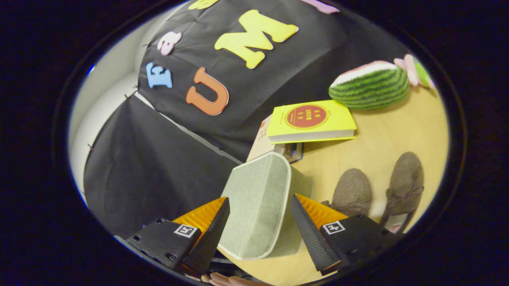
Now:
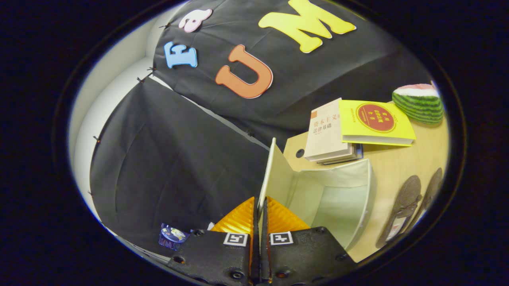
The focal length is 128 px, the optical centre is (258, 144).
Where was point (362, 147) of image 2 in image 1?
[301, 148]
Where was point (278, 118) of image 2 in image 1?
[239, 131]
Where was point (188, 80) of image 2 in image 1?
[166, 99]
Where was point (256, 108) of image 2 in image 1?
[220, 124]
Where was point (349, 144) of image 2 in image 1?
[278, 145]
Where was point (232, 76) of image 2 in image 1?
[197, 95]
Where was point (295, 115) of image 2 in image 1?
[252, 128]
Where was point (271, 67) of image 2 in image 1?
[226, 86]
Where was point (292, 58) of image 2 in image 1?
[241, 75]
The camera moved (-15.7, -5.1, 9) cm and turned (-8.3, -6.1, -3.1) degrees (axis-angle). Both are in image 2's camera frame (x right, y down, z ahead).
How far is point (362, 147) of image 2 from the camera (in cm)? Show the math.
Same point in image 1: (301, 148)
Lens distortion: too large to triangulate
Depth by eye ≈ 34.2 cm
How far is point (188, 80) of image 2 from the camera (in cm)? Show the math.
Same point in image 1: (166, 99)
Lens distortion: too large to triangulate
Depth by eye ≈ 79.6 cm
